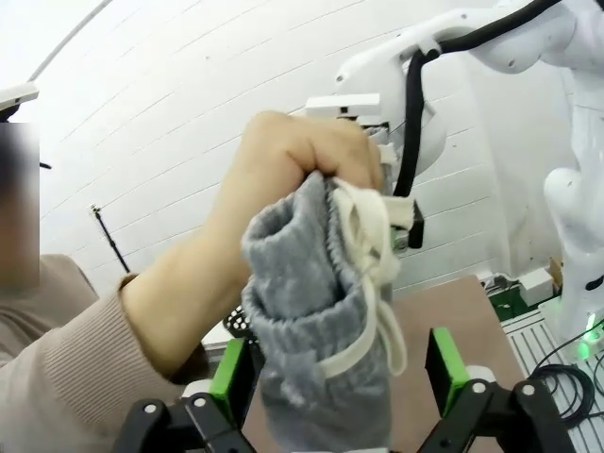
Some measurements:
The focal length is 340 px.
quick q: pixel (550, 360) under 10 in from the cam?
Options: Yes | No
No
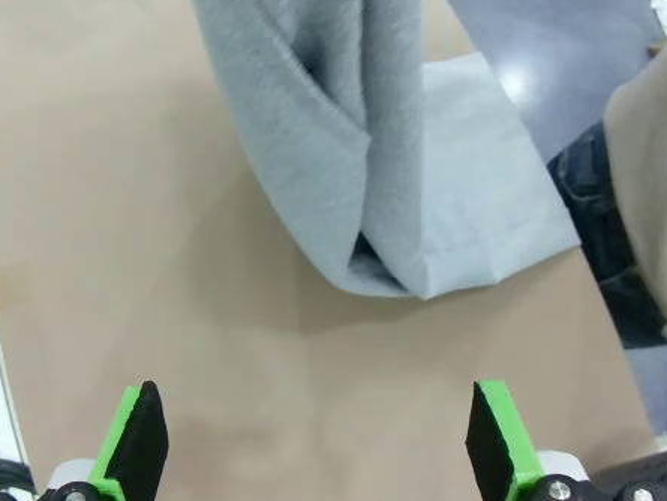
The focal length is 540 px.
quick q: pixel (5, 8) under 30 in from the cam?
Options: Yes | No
Yes
